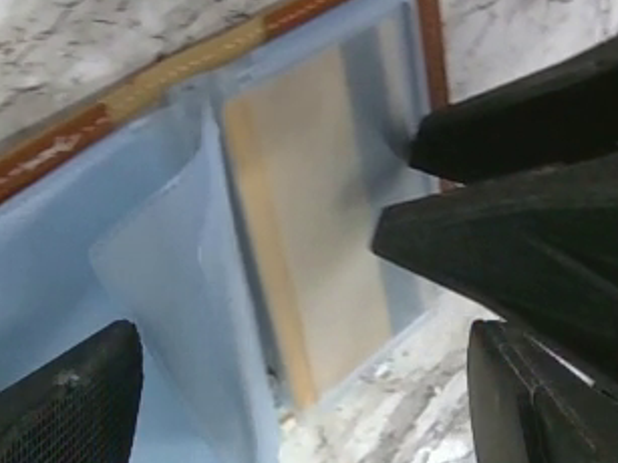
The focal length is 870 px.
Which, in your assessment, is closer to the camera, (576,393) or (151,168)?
(576,393)

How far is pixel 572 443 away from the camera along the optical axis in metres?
0.090

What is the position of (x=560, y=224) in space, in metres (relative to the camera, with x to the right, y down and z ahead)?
(0.050, -0.001, 0.171)

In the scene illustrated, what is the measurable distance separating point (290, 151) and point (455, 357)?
12.7 centimetres

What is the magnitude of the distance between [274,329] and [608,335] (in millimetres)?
76

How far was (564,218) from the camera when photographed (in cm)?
16.9

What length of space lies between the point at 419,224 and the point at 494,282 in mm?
21

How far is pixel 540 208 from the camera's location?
0.169 m

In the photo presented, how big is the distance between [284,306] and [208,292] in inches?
1.33

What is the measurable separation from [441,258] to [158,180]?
6.3 centimetres

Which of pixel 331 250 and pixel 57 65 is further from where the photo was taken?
pixel 331 250

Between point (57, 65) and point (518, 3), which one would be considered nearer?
point (57, 65)

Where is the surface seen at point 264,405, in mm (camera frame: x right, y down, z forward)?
(-10, 40, 200)

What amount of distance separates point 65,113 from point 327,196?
0.065 meters

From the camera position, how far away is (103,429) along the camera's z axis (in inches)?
4.93

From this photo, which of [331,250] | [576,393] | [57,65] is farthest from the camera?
[331,250]

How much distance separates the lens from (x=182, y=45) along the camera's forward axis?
0.590 ft

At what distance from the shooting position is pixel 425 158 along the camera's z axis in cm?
22.0

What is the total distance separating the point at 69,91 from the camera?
0.540ft

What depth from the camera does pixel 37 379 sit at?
0.114 metres

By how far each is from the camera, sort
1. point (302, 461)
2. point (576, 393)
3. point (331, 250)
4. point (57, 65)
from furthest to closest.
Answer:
point (302, 461)
point (331, 250)
point (57, 65)
point (576, 393)

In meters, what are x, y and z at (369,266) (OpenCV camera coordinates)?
(0.016, 0.009, 0.223)

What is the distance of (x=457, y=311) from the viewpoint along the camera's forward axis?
0.284 metres
